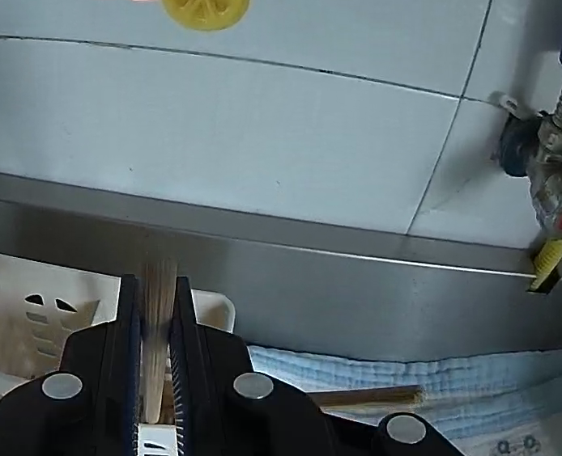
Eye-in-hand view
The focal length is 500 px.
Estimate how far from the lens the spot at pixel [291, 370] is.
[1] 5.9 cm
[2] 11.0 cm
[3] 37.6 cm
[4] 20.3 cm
[3] 37.6 cm
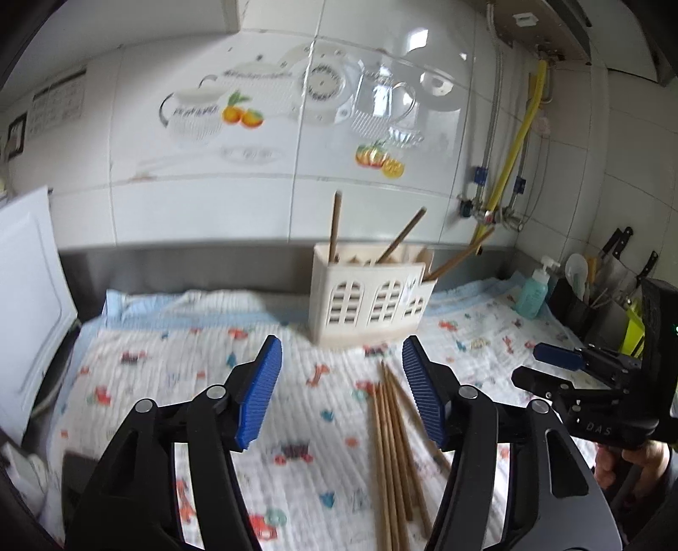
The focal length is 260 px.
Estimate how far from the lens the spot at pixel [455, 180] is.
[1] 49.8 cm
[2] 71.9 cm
[1] 49.8 cm
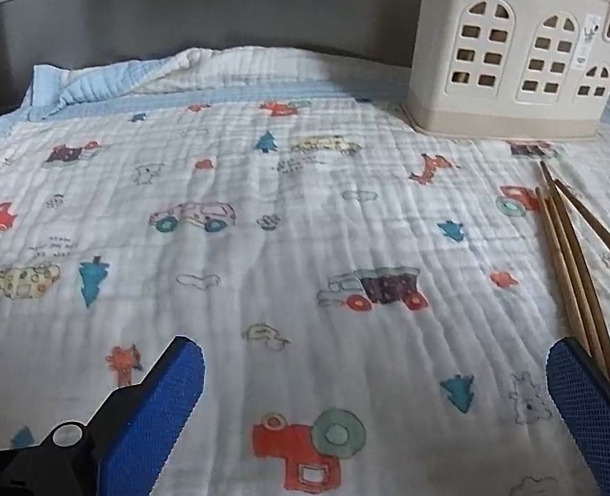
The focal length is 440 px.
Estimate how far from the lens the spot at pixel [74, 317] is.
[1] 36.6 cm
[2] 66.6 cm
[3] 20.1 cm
[3] 20.1 cm
